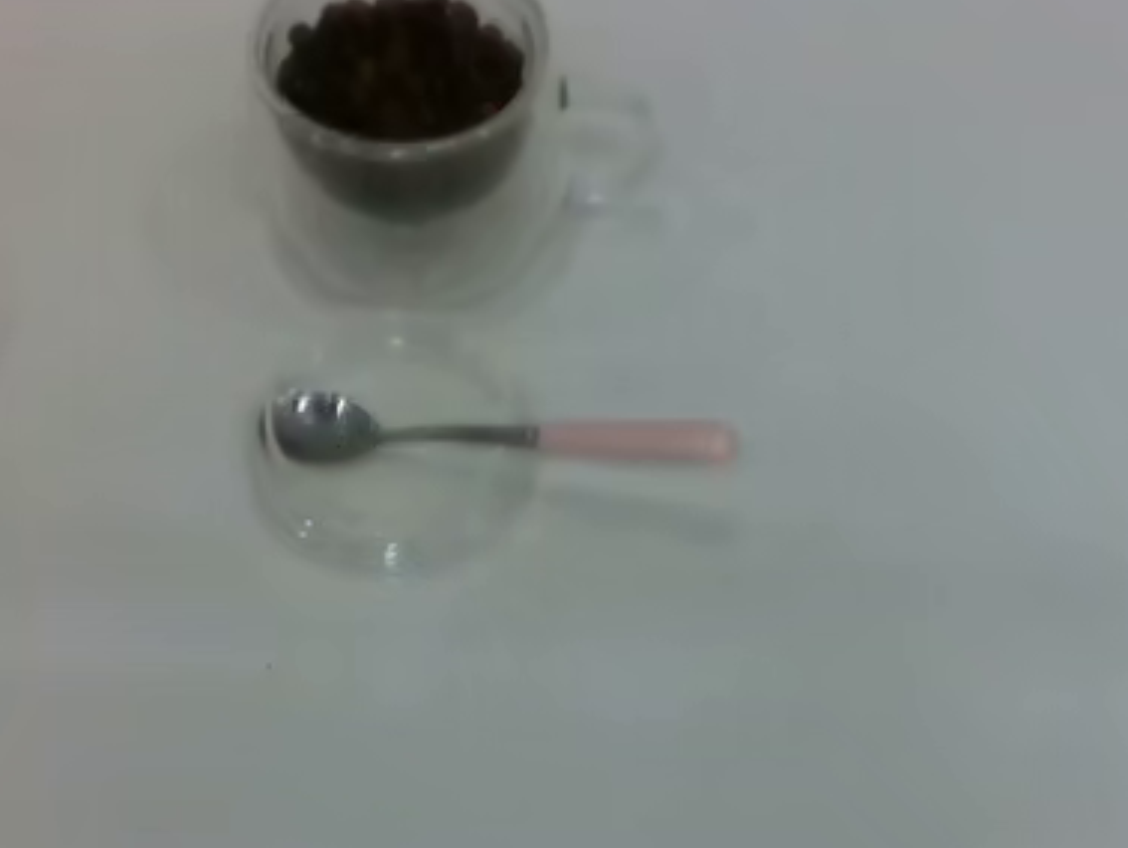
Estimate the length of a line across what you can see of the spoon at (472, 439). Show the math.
Real size ≈ 14.0 cm
Opposite edges: (268, 424), (729, 460)
Size in pixels = √((729 - 268)² + (460 - 424)²) = 462 px
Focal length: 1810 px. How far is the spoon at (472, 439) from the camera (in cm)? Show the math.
Depth = focal length × real size / size in pixels = 1810 × 14.0 / 462 = 54.8 cm
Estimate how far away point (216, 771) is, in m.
0.50
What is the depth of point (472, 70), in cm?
54.2
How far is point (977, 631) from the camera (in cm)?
52.5
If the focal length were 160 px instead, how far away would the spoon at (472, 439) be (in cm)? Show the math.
Depth = focal length × real size / size in pixels = 160 × 14.0 / 462 = 4.8 cm
